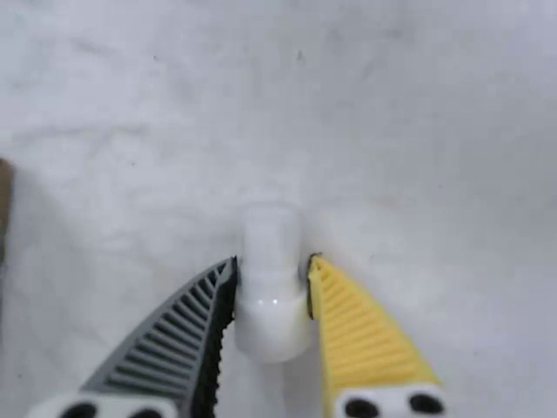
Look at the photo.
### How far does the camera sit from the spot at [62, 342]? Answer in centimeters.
16.3 cm

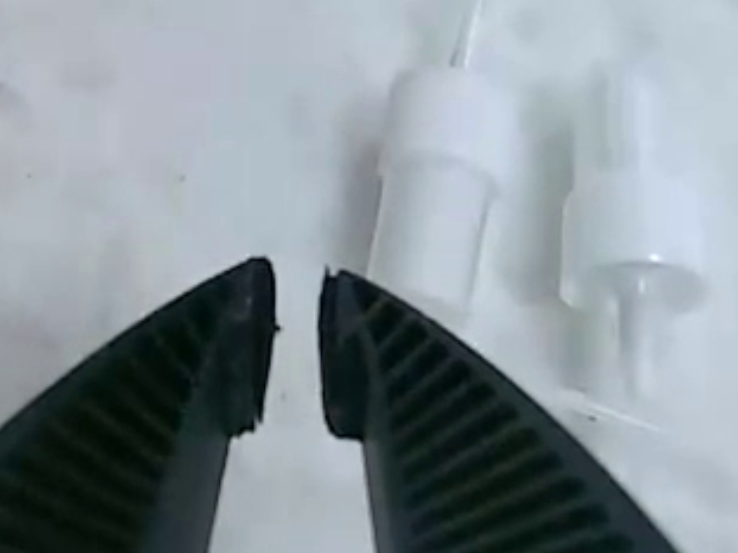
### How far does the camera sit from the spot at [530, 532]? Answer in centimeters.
9.5 cm

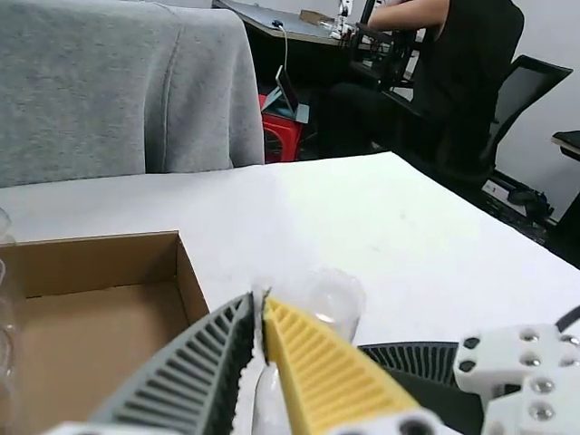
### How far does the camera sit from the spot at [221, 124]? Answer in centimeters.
53.0 cm

